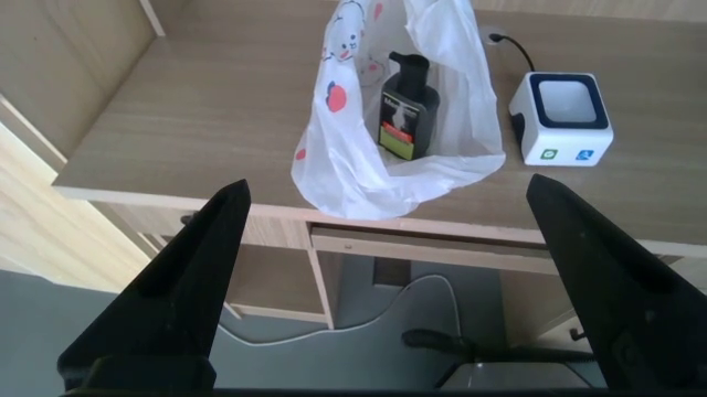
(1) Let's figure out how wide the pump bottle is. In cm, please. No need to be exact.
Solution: Roughly 7cm
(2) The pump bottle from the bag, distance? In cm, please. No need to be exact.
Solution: Roughly 11cm
